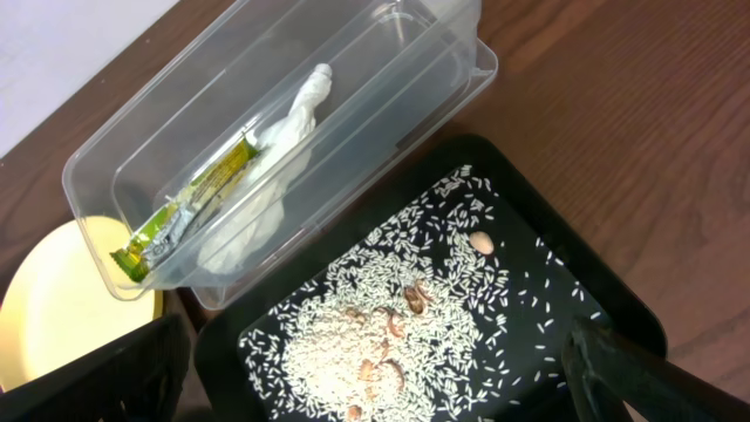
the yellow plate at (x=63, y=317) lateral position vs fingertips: 11.9 in left
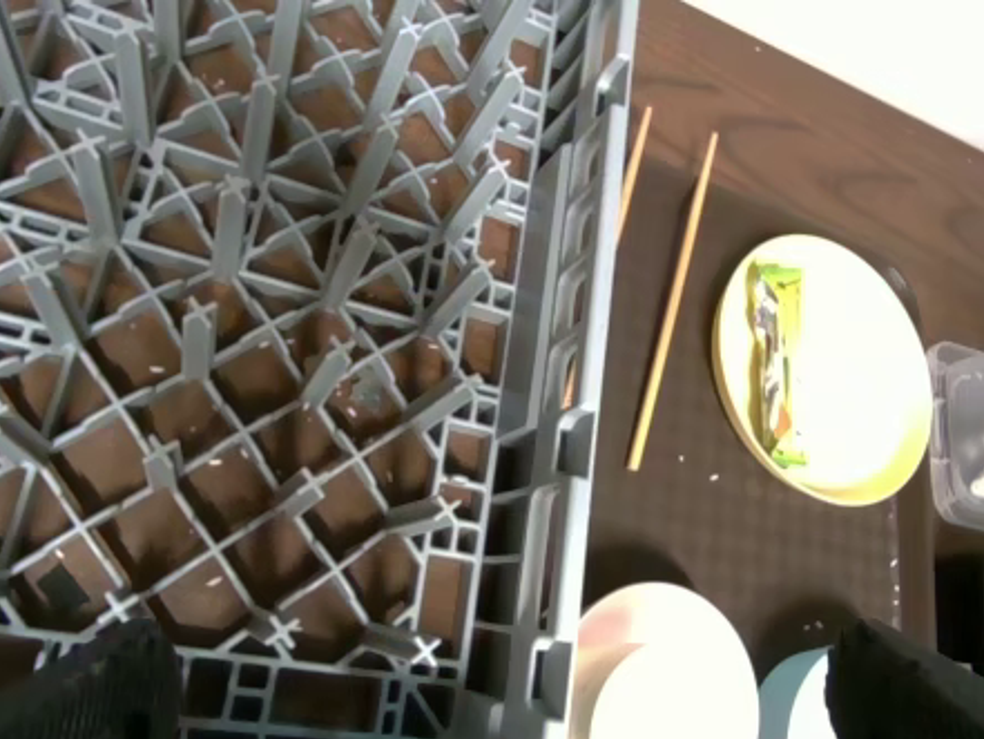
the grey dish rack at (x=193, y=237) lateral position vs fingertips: 5.7 in left
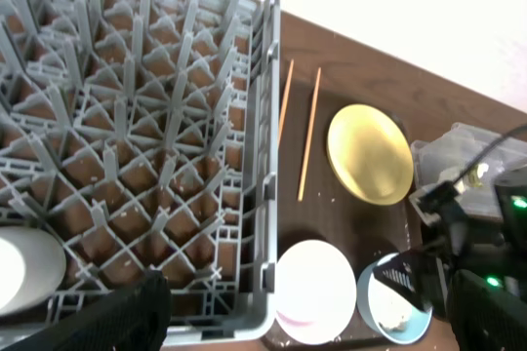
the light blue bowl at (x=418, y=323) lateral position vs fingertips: 6.6 in right
